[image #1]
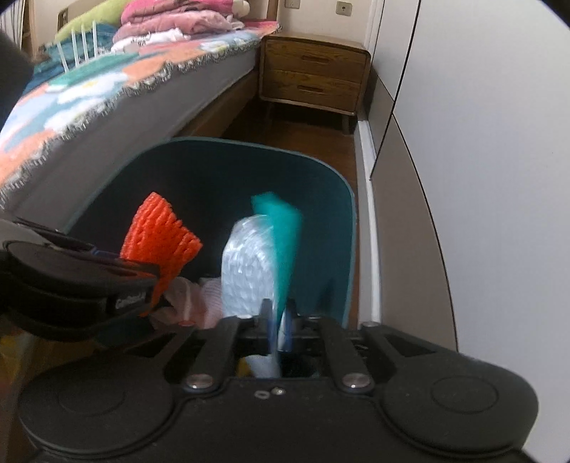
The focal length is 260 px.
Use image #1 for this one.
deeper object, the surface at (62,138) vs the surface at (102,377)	The surface at (62,138)
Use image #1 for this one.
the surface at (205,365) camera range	6.2 cm
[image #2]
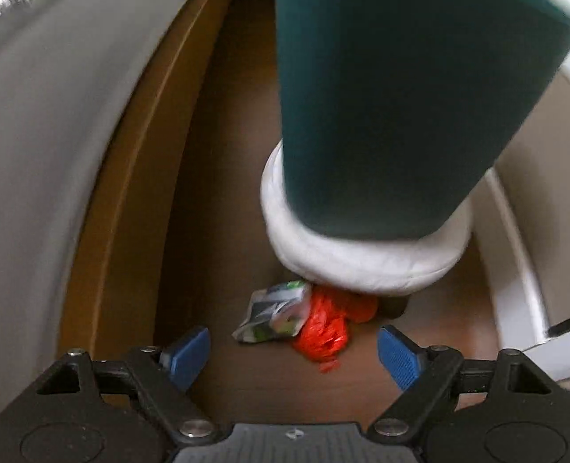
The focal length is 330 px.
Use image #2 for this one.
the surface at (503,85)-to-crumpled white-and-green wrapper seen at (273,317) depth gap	26.4 cm
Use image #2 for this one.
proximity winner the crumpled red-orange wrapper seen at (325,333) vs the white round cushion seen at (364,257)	The white round cushion
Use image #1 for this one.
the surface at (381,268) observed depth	55.3 cm
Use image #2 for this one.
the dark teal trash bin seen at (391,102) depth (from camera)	20.8 cm
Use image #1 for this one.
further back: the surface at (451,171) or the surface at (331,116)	The surface at (331,116)
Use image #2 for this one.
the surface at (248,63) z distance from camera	79.2 cm
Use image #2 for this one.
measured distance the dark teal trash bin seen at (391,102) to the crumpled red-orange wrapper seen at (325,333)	32.5 cm
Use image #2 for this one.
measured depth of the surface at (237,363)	44.7 cm
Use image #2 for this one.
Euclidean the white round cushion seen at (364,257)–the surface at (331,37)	23.0 cm
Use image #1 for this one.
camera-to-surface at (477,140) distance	24.1 cm
